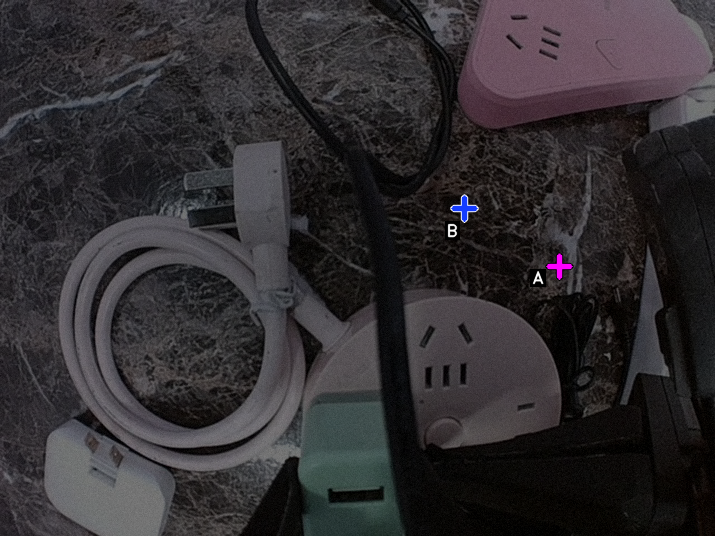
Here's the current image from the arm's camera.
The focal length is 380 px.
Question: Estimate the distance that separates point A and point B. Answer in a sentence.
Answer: The distance is about 0.054 meters.

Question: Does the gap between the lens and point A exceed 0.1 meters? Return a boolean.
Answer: True

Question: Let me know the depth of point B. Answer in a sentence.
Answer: I'd say 0.151 meters.

